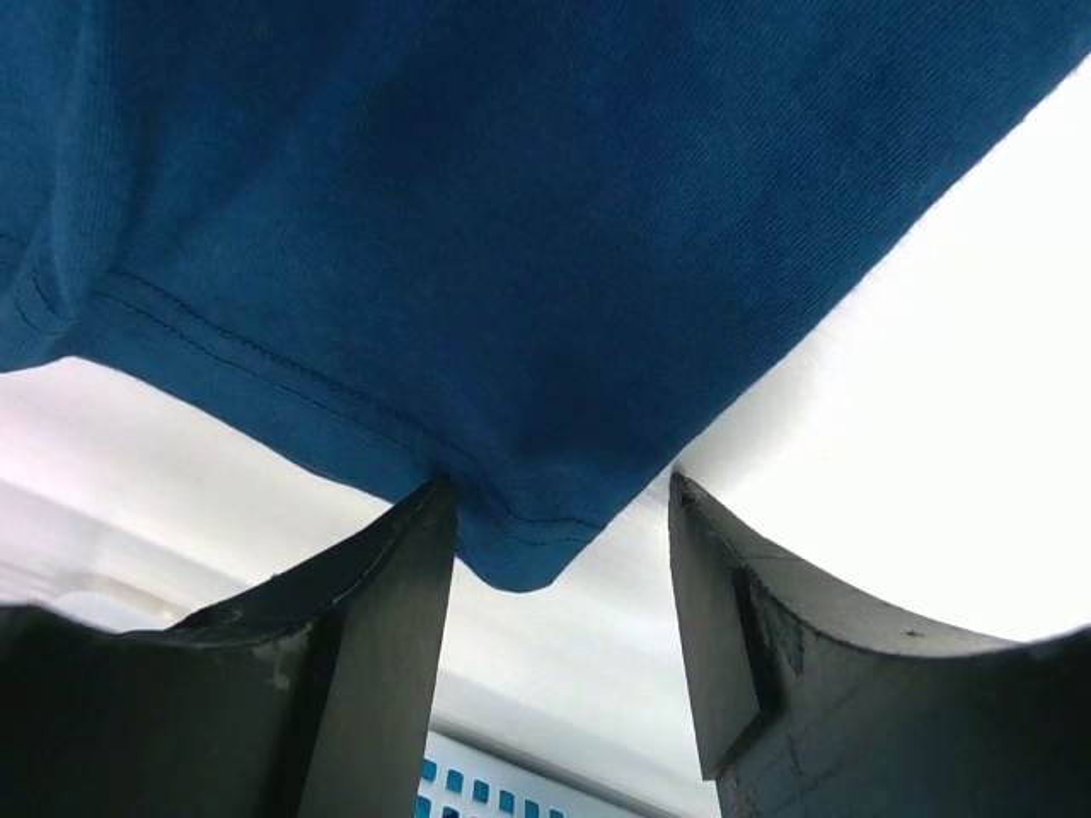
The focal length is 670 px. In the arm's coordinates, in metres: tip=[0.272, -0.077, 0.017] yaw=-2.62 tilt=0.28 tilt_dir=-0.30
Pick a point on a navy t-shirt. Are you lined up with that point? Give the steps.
Navy t-shirt: pixel (510, 222)
Where the gripper would land: (558, 495)
Gap right in the picture ≈ -0.007 m
Gap up in the picture ≈ 0.064 m
Picture right, in the arm's axes = (cos(yaw), sin(yaw)) = (cos(-2.62), sin(-2.62)) = (-0.867, -0.498)
Picture up, in the arm's axes = (-sin(yaw), cos(yaw)) = (0.498, -0.867)
Move = gap right × picture right + gap up × picture up = -0.007 × (-0.867, -0.498) + 0.064 × (0.498, -0.867) = (0.038, -0.052) m
New position = tip + move = (0.272, -0.077) + (0.038, -0.052) = (0.310, -0.129) m
Length of the move = √(0.038² + (-0.052)²) = 0.064 m
Lined up (within 0.02 m)? 0.064 ≥ 0.02, so no
